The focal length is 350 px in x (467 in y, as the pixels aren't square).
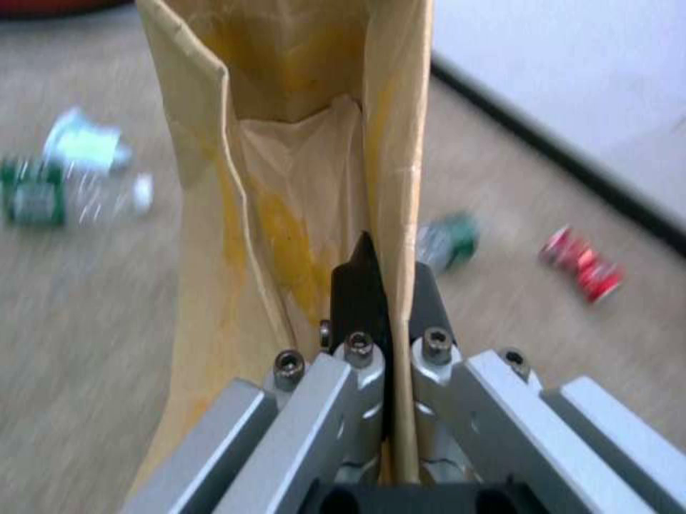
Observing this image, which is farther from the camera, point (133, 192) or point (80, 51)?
point (80, 51)

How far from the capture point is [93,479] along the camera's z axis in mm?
322

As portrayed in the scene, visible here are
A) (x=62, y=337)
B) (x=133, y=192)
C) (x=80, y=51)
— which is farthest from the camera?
(x=80, y=51)

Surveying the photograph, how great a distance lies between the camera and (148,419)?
362 mm

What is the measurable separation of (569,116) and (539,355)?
0.522 metres

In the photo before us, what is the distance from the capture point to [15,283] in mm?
411

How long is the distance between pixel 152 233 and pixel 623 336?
0.752 meters

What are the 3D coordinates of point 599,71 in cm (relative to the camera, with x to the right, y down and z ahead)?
(55.3, -30.5, 75.1)

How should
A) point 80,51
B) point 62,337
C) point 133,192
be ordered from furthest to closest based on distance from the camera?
point 80,51 > point 133,192 > point 62,337

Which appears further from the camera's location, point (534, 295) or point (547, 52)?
point (547, 52)

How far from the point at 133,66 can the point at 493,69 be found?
84.8 cm

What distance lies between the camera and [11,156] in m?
0.521

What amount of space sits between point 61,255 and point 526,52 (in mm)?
961

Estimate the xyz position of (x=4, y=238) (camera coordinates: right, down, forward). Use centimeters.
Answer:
(-43.3, -1.9, 44.2)

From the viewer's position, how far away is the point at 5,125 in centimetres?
55.9

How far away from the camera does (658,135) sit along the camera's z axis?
2.358ft

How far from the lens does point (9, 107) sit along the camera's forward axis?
1.911 ft

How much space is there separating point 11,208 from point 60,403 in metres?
0.202

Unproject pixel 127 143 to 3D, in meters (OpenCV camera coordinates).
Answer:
(-0.371, -0.148, 0.593)

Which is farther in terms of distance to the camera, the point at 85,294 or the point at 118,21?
the point at 118,21

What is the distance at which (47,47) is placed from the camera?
711 millimetres

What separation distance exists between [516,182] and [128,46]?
898 mm

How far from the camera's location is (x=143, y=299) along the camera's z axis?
0.437 metres
